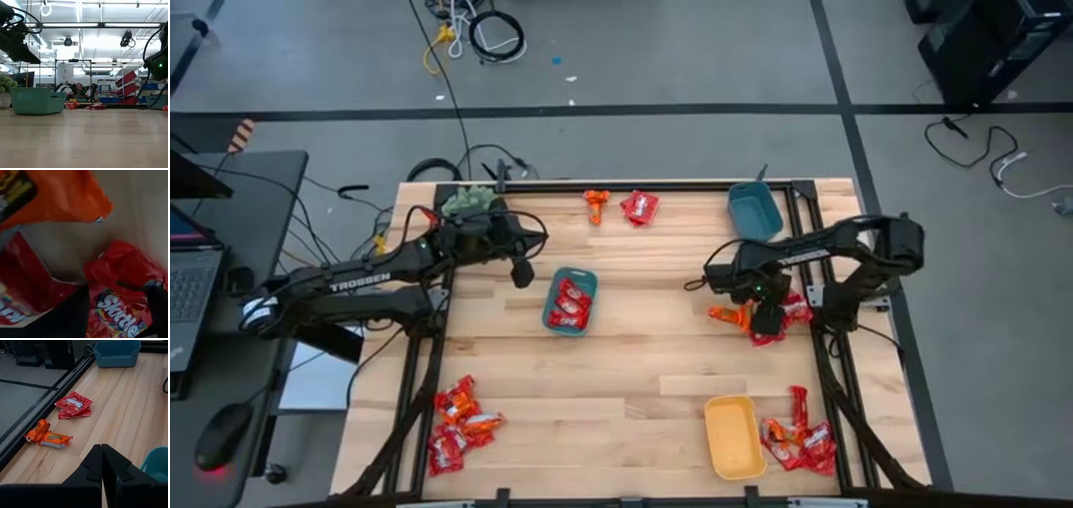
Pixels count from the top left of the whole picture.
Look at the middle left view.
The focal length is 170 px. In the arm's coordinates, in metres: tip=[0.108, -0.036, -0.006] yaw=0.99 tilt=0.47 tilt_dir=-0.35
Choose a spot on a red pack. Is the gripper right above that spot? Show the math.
Red pack: at (120, 312)
Going straight down, the gripper lands at: (116, 292)
Gap right in the picture ≈ 0.001 m
Gap up in the picture ≈ -0.007 m
Picture right, in the arm's axes = (cos(yaw), sin(yaw)) = (cos(0.99), sin(0.99)) = (0.549, 0.836)
Picture up, in the arm's axes = (-sin(yaw), cos(yaw)) = (-0.836, 0.549)
Move = gap right × picture right + gap up × picture up = 0.001 × (0.549, 0.836) + (-0.007) × (-0.836, 0.549) = (0.006, -0.003) m
New position = tip + move = (0.108, -0.036) + (0.006, -0.003) = (0.114, -0.039) m
Distance to move = √(0.006² + (-0.003)²) = 0.007 m
Lined up (within 0.02 m)? 0.007 < 0.02, so yes
